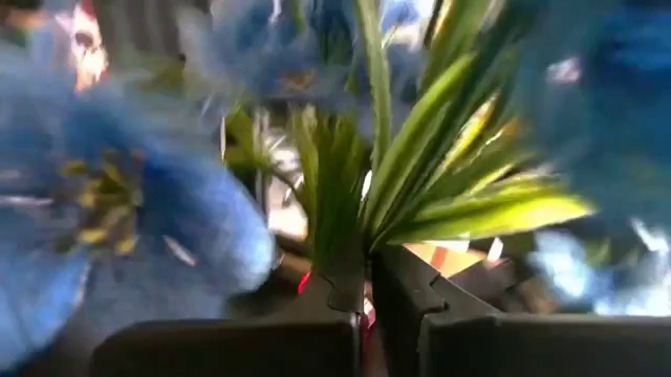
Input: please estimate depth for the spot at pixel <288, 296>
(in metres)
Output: about 0.378 m
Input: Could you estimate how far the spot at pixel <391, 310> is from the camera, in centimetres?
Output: about 7.9 cm
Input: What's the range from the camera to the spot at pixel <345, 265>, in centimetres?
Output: about 7.9 cm
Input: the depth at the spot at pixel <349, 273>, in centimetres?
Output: about 7.4 cm
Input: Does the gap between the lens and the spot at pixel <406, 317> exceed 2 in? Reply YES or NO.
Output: YES
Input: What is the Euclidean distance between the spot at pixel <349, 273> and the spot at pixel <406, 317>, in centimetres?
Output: about 1.5 cm
